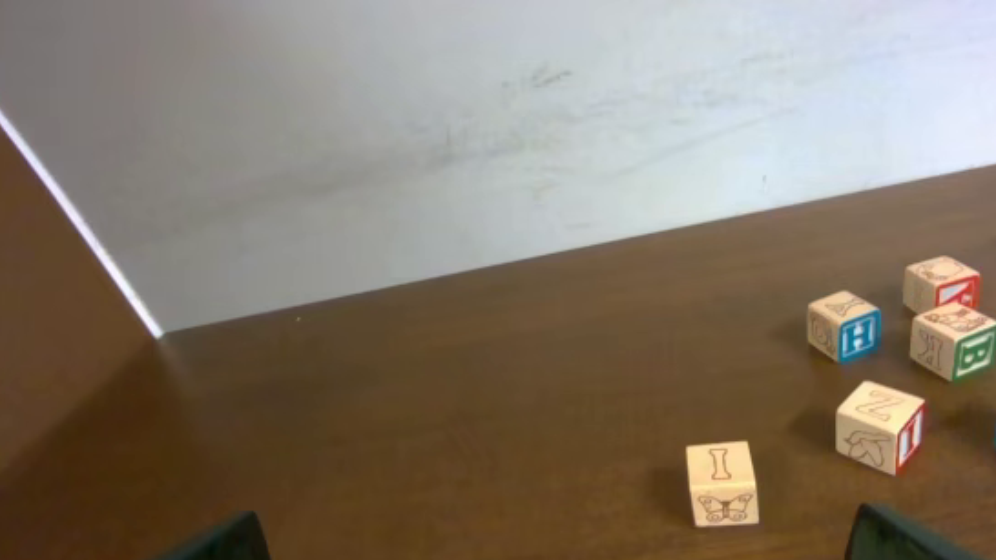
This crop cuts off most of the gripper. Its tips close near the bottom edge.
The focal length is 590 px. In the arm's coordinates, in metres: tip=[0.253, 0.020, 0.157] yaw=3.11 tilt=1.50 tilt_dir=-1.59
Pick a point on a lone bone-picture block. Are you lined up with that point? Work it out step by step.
Lone bone-picture block: at (723, 484)
Going straight down, the gripper lands: below the image
Offset right in the image: about 0.047 m
Offset up in the image: about 0.137 m
Image right, in the arm's axes = (cos(yaw), sin(yaw)) = (cos(3.11), sin(3.11)) = (-1.000, 0.032)
Image up, in the arm's axes = (-sin(yaw), cos(yaw)) = (-0.032, -1.000)
Move = offset right * image right + offset up * image up = 0.047 * (-1.000, 0.032) + 0.137 * (-0.032, -1.000) = (-0.051, -0.135) m
Goal = tip + move = (0.253, 0.020) + (-0.051, -0.135) = (0.202, -0.115) m
Distance to move = sqrt((-0.051)^2 + (-0.135)^2) = 0.144 m
Lined up (within 0.02 m)? 0.144 >= 0.02, so no
